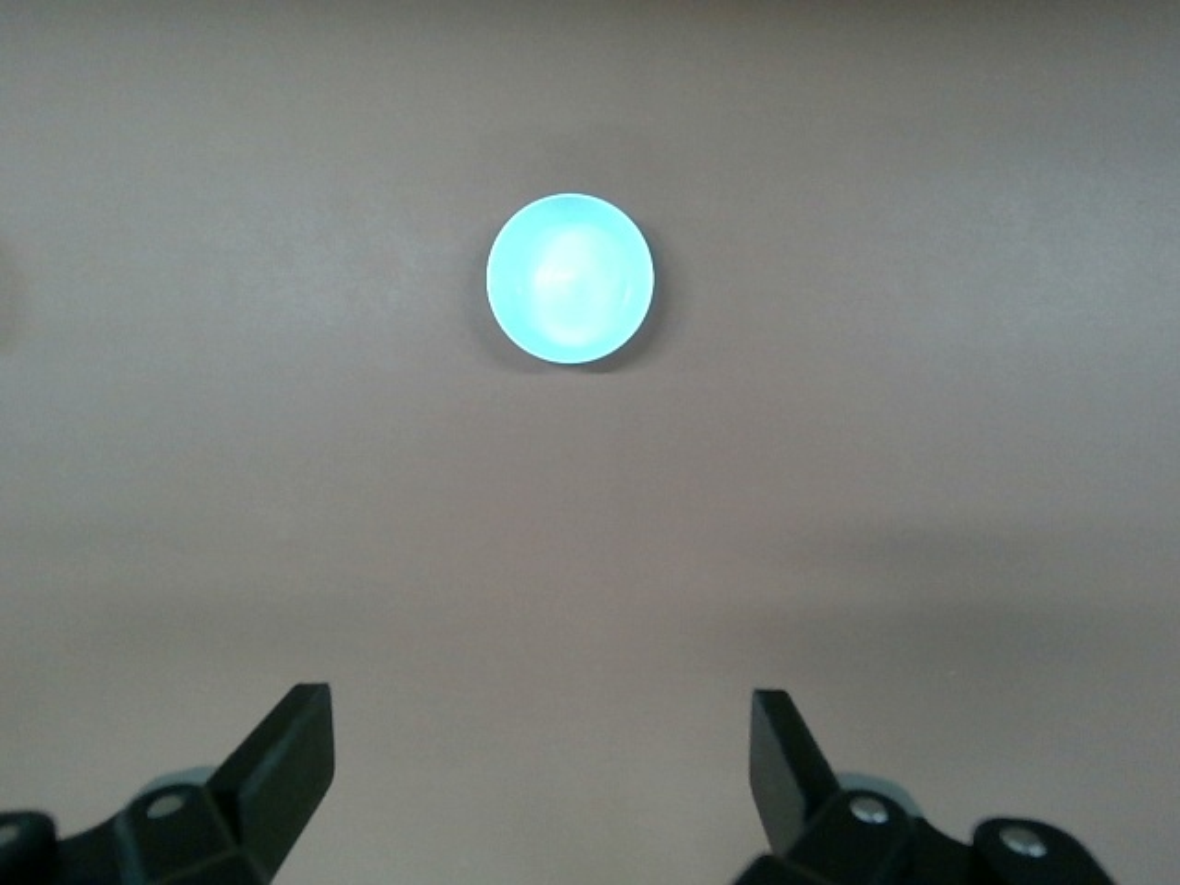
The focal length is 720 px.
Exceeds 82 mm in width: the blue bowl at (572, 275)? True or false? true
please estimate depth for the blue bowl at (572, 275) 546 mm
